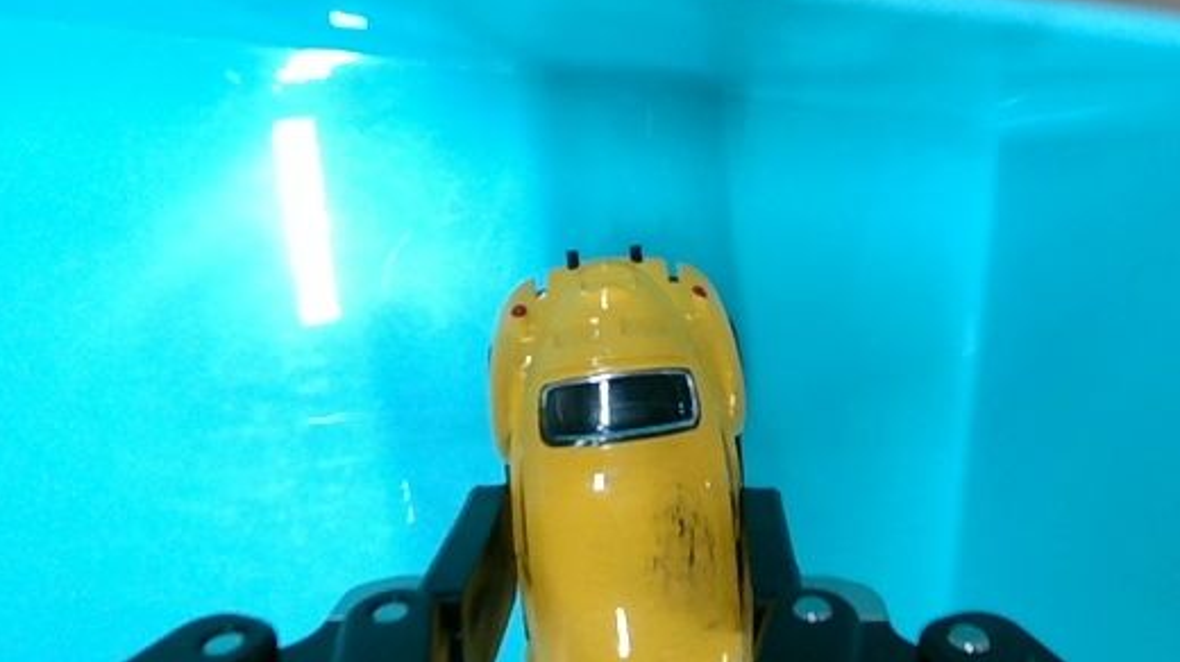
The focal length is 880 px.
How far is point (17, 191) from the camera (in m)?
0.189
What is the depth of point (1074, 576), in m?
0.208
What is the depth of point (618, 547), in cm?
13.9
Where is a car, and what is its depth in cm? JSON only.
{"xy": [620, 511], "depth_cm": 13.9}
